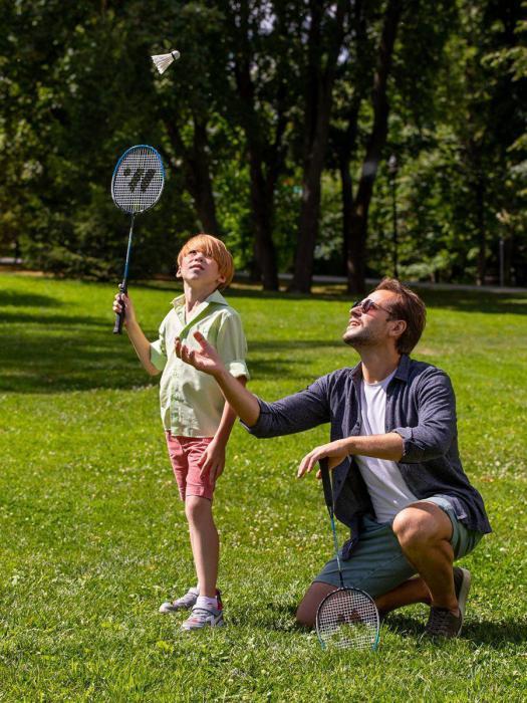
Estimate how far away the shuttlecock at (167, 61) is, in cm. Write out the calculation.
Edges: (154, 67), (179, 51)
Actual size: about 17.0 cm
Size in pixels = sqrt((179 - 154)^2 + (67 - 51)^2) = 30 px
Focal length: about 1080 px
Depth = focal length * actual size / size in pixels = 1080 * 17.0 / 30 = 612.0 cm
